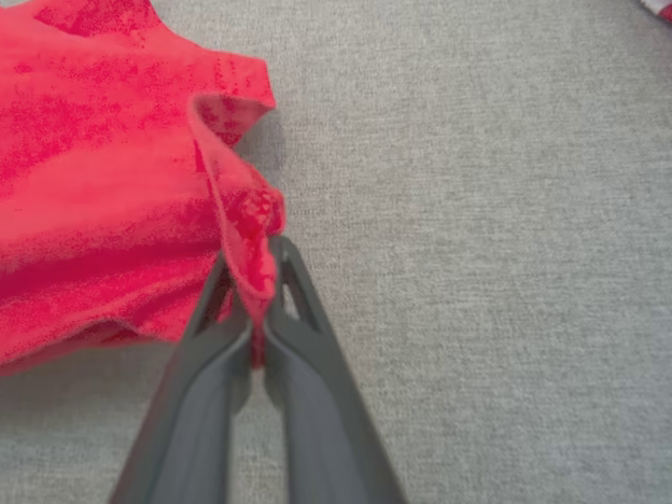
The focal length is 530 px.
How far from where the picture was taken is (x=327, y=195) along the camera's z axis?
186 mm

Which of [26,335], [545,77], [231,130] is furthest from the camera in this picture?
[545,77]

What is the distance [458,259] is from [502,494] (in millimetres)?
65

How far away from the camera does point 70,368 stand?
0.16 meters

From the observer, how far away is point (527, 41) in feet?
0.72

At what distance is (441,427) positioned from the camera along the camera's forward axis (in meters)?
0.15

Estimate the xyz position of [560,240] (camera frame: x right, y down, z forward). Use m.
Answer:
(0.068, -0.004, 0.177)

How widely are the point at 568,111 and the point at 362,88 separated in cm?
7.3

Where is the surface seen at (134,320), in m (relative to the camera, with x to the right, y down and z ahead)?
(-0.055, 0.019, 0.140)

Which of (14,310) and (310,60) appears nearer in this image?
(14,310)

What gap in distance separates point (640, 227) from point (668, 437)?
0.06 metres

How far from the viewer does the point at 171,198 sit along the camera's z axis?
0.14 metres

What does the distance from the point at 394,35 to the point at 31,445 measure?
204 mm

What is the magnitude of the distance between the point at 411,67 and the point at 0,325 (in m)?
0.17

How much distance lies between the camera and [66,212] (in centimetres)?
14.1

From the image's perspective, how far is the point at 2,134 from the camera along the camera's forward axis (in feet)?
0.50

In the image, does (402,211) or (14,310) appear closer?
(14,310)

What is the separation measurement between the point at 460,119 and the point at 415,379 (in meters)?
0.10

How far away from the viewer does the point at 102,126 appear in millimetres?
165

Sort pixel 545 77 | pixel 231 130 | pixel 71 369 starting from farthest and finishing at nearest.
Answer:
pixel 545 77, pixel 231 130, pixel 71 369

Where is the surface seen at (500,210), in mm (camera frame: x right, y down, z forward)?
(52, -14, 182)

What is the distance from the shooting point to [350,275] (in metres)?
0.17

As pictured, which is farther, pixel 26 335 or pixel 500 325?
pixel 500 325
